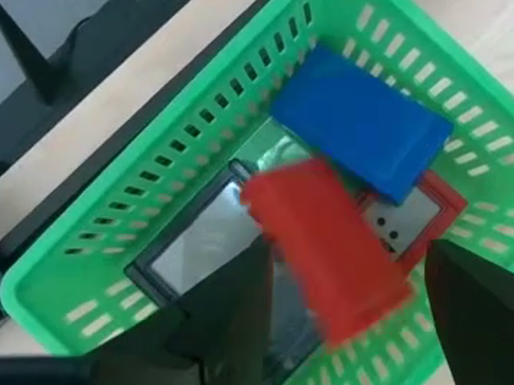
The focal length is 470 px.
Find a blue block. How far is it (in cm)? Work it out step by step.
Position in the image: (361, 126)
Edge pixels: (287, 80), (427, 167)
Size in pixels = √((427 - 287)² + (167 - 80)²) = 165 px
Real size ≈ 6.2 cm
Distance = focal length × real size / size in pixels = 470 × 6.2 / 165 = 17.7 cm
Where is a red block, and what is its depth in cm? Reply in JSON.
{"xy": [316, 241], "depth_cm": 14.6}
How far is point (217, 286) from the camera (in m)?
0.08
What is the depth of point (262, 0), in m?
0.19
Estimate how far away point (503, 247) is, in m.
0.15
